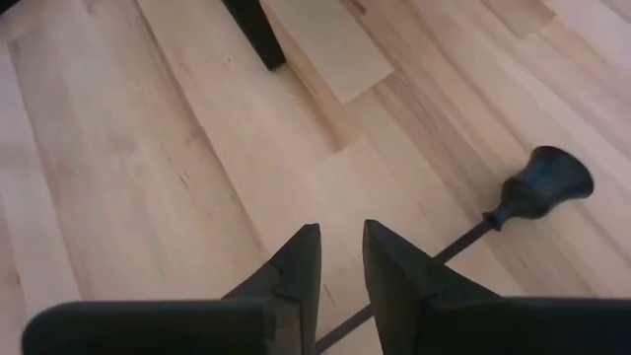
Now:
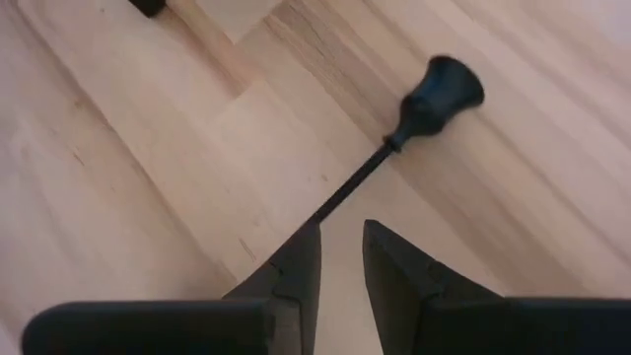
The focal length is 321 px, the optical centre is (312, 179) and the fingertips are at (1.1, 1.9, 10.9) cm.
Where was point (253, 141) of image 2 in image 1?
[349, 194]
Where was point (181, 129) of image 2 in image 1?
[282, 172]
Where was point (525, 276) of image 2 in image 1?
out of view
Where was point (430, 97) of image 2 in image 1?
[535, 182]
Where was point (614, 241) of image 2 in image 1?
out of view
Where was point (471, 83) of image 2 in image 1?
[581, 174]
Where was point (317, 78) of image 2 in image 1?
[419, 147]
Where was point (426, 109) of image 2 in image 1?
[530, 193]
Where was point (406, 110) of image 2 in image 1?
[509, 192]
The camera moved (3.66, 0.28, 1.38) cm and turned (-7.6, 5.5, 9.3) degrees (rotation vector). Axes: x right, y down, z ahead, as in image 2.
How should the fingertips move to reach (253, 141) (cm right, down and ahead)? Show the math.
Match in image 1: (349, 194)
Lens distortion: small
With the camera's turn undone = (349, 194) rotated by (7.6, -5.5, -9.3) degrees = (317, 148)
Shift in x = 317 - 253 = 64 px
Pixels from centre = 317 - 312 = 5 px
Depth = (focal length * move right - pixels from centre * move ahead) / shift = (321 * 3.66 - 5 * 1.38) / 64 = (1174.86 - 6.9) / 64 = 1167.96 / 64 = 18.2 cm
Right of the camera = (x - centre x) * depth / focal length = (253 - 312) * 18.2 / 321 = -3.3 cm
Down from the camera = (y - centre y) * depth / focal length = (141 - 179) * 18.2 / 321 = -2.2 cm
From the fingertips = (right, down, depth) - fingertips = (-3.3, -2.2, 18.2) - (1.1, 1.9, 10.9) = (-4.4, -4.1, 7.3) cm
Would the fingertips close on that exact spot? no
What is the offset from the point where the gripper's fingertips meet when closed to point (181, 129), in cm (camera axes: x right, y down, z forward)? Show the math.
Match in image 1: (282, 172)
Lens distortion: small
With the camera's turn undone = (282, 172) rotated by (7.6, -5.5, -9.3) degrees = (246, 136)
Shift in x = 246 - 181 = 65 px
Pixels from centre = 246 - 312 = -66 px
Depth = (focal length * move right - pixels from centre * move ahead) / shift = (321 * 3.66 - (-66) * 1.38) / 65 = (1174.86 - (-91.08)) / 65 = 1265.94 / 65 = 19.5 cm
Right of the camera = (x - centre x) * depth / focal length = (181 - 312) * 19.5 / 321 = -8.0 cm
Down from the camera = (y - centre y) * depth / focal length = (129 - 179) * 19.5 / 321 = -3.0 cm
From the fingertips = (right, down, depth) - fingertips = (-8.0, -3.0, 19.5) - (1.1, 1.9, 10.9) = (-9.1, -4.9, 8.6) cm
Would the fingertips close on that exact spot? no
